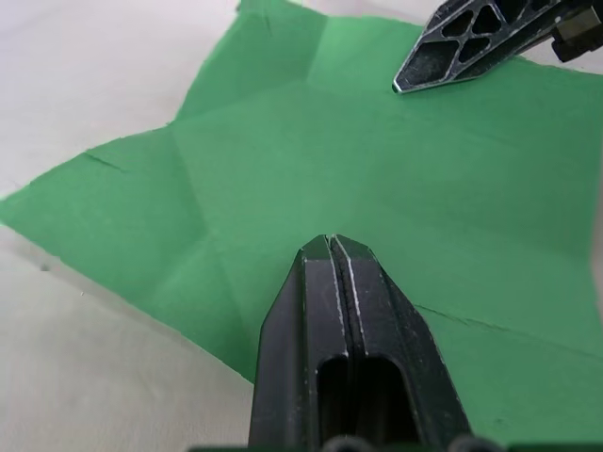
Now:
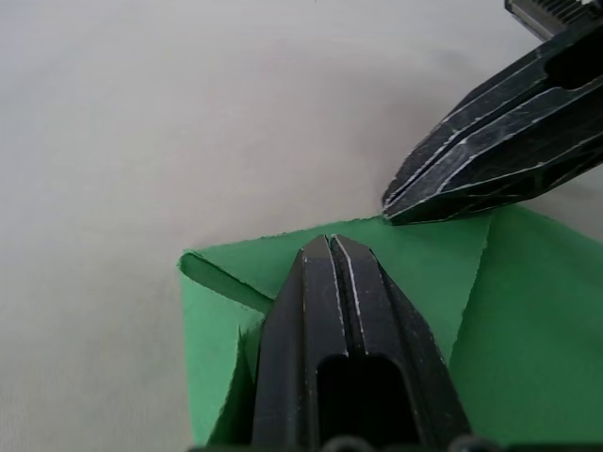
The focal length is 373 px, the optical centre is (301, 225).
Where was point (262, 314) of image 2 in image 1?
[216, 118]
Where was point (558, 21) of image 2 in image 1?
out of view
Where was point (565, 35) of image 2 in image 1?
out of view
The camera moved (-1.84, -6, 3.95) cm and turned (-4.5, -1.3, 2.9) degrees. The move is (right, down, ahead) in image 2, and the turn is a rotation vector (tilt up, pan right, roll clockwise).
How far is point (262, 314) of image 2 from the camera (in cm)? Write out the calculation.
Match in image 1: (216, 118)
Lens distortion: small
With the camera's turn undone = (216, 118) rotated by (4.5, 1.3, -2.9) degrees = (217, 91)
Shift in y = 91 - 314 = -223 px
Pixels from centre = 91 - 225 = -134 px
Depth = (focal length * move down - pixels from centre * move ahead) / shift = (373 * (-6) - (-134) * 3.95) / (-223) = (-2238 - (-529.3)) / (-223) = -1708.7 / (-223) = 7.7 cm
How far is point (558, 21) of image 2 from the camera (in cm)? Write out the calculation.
Match in image 1: out of view, so can't triangulate
Depth: about 11.7 cm
